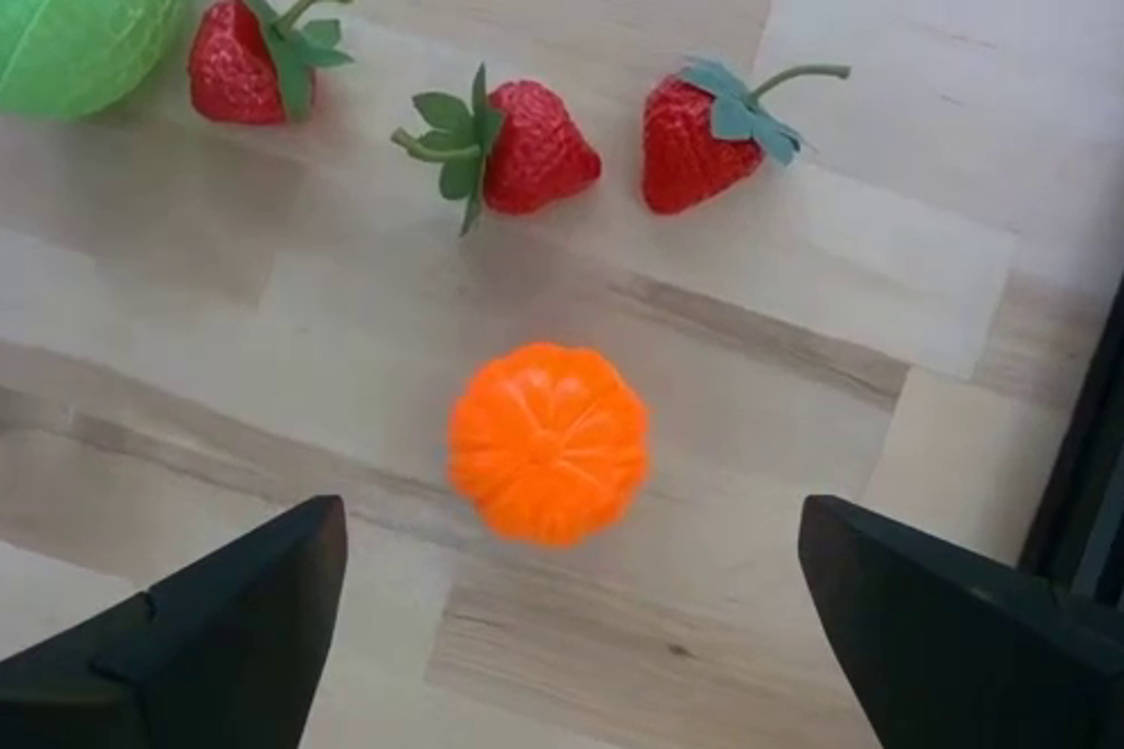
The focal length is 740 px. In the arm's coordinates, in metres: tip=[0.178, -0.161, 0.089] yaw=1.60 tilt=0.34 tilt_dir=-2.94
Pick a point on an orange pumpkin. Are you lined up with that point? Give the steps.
Orange pumpkin: pixel (551, 414)
Spot straight below the gripper: (586, 475)
Gap right in the image ~ -0.009 m
Gap up in the image ~ 0.014 m
Image right, in the arm's axes = (cos(yaw), sin(yaw)) = (cos(1.60), sin(1.60)) = (-0.029, 1.000)
Image up, in the arm's axes = (-sin(yaw), cos(yaw)) = (-1.000, -0.029)
Move = gap right * image right + gap up * image up = -0.009 * (-0.029, 1.000) + 0.014 * (-1.000, -0.029) = (-0.014, -0.009) m
Goal = tip + move = (0.178, -0.161) + (-0.014, -0.009) = (0.164, -0.170) m
Length of the move = sqrt((-0.014)**2 + (-0.009)**2) = 0.017 m
Lined up (within 0.02 m)? 0.017 < 0.02, so yes
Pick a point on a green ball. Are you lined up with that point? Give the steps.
Green ball: pixel (57, 57)
Spot straight below the gripper: (586, 475)
Gap right in the image ~ -0.125 m
Gap up in the image ~ 0.099 m
Image right, in the arm's axes = (cos(yaw), sin(yaw)) = (cos(1.60), sin(1.60)) = (-0.029, 1.000)
Image up, in the arm's axes = (-sin(yaw), cos(yaw)) = (-1.000, -0.029)
Move = gap right * image right + gap up * image up = -0.125 * (-0.029, 1.000) + 0.099 * (-1.000, -0.029) = (-0.095, -0.128) m
Goal = tip + move = (0.178, -0.161) + (-0.095, -0.128) = (0.083, -0.289) m
Length of the move = sqrt((-0.095)**2 + (-0.128)**2) = 0.159 m
Lined up (within 0.02 m)? 0.159 >= 0.02, so no
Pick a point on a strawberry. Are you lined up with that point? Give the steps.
Strawberry: pixel (511, 149)
Spot straight below the gripper: (586, 475)
Gap right in the image ~ -0.019 m
Gap up in the image ~ 0.079 m
Image right, in the arm's axes = (cos(yaw), sin(yaw)) = (cos(1.60), sin(1.60)) = (-0.029, 1.000)
Image up, in the arm's axes = (-sin(yaw), cos(yaw)) = (-1.000, -0.029)
Move = gap right * image right + gap up * image up = -0.019 * (-0.029, 1.000) + 0.079 * (-1.000, -0.029) = (-0.078, -0.021) m
Goal = tip + move = (0.178, -0.161) + (-0.078, -0.021) = (0.100, -0.182) m
Length of the move = sqrt((-0.078)**2 + (-0.021)**2) = 0.081 m
Lined up (within 0.02 m)? 0.081 >= 0.02, so no
